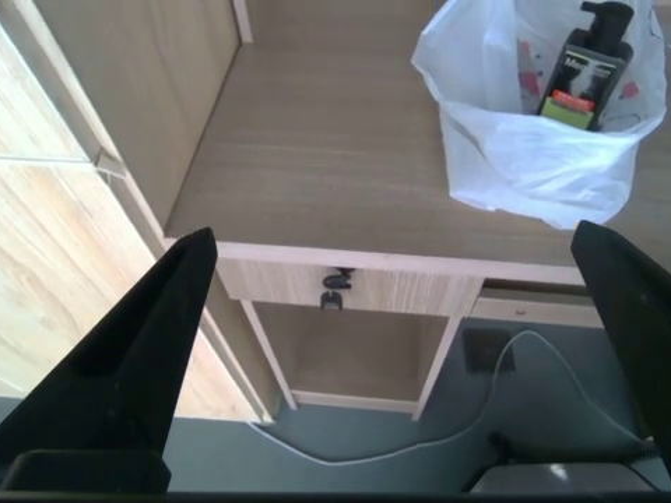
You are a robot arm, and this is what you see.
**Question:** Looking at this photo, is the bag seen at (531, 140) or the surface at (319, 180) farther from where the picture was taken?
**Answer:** surface at (319, 180)

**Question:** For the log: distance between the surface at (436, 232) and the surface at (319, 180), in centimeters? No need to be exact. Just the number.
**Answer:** 13

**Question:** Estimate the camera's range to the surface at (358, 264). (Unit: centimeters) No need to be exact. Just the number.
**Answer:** 43

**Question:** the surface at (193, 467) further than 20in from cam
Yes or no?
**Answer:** Yes

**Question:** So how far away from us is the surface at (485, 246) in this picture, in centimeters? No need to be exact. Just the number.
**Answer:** 42

